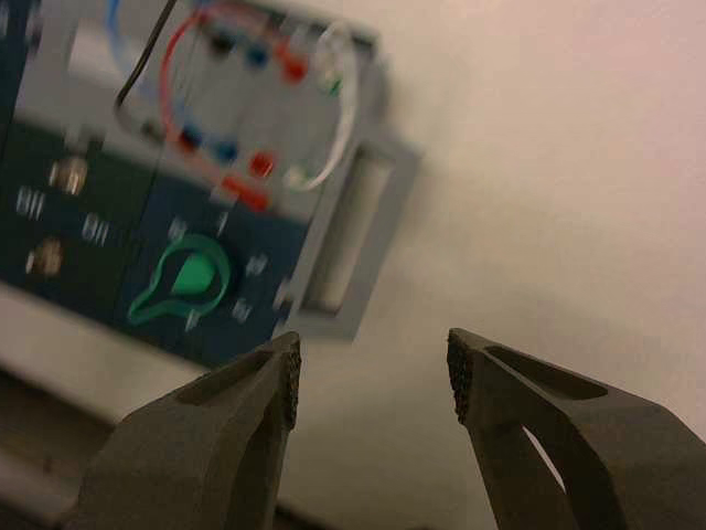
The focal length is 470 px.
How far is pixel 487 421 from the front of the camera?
0.385 ft

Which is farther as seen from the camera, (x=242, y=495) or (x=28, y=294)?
(x=28, y=294)

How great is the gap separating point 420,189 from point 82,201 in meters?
0.227

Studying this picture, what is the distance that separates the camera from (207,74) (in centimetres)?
26.9

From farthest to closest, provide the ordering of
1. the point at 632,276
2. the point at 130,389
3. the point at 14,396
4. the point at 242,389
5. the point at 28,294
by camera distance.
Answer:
the point at 14,396 > the point at 130,389 > the point at 632,276 > the point at 28,294 > the point at 242,389

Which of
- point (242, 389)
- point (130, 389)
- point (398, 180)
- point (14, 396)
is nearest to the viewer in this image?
point (242, 389)

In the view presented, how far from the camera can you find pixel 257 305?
27.9 centimetres

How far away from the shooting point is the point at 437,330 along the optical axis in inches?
14.09

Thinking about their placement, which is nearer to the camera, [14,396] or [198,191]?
[198,191]

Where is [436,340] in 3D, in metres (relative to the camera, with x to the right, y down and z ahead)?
(0.063, 0.058, 0.358)

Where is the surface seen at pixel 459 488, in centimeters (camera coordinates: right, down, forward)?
(8.4, 17.6, 36.7)

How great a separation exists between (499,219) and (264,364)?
0.905ft

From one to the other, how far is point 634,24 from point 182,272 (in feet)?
1.119

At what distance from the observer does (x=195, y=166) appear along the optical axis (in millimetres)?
275

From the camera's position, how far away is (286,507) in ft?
1.247

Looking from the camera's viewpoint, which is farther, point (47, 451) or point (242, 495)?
point (47, 451)

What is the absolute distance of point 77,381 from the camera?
0.389m

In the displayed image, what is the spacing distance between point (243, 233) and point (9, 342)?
0.888ft

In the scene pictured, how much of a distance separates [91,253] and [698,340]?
420 millimetres

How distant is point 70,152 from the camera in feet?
0.926

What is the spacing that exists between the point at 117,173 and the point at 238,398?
0.240 metres

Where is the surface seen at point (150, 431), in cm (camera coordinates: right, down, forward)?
(-3.3, 2.7, 7.6)

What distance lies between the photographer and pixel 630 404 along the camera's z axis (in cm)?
8.4
